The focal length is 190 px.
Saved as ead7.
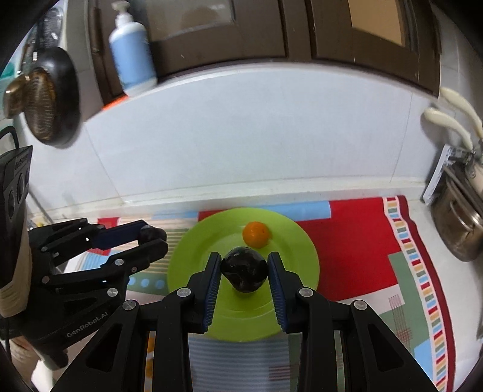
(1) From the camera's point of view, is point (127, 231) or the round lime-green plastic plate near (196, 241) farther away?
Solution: My answer is the round lime-green plastic plate near (196, 241).
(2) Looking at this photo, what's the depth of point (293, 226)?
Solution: I'd say 288 millimetres.
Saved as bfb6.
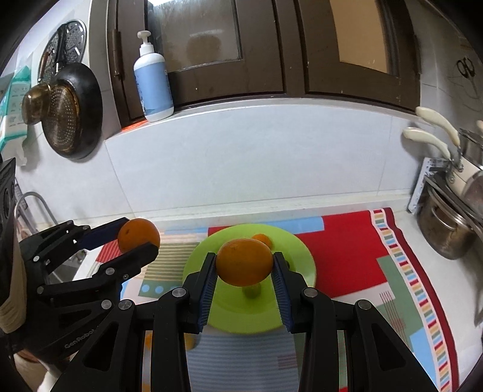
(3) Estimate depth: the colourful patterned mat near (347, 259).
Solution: That's 296 millimetres.
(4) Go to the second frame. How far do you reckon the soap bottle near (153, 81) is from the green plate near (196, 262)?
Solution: ~332 millimetres
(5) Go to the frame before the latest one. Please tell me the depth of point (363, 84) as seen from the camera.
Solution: Close to 186 millimetres.
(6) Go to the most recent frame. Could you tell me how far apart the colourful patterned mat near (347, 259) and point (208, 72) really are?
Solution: About 438 millimetres, straight-line.
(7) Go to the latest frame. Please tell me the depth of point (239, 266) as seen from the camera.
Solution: 105 millimetres from the camera.
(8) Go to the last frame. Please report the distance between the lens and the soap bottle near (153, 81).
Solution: I'd estimate 235 millimetres.
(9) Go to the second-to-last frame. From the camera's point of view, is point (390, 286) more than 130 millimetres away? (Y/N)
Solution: Y
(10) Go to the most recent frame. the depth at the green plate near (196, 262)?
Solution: About 315 millimetres from the camera.
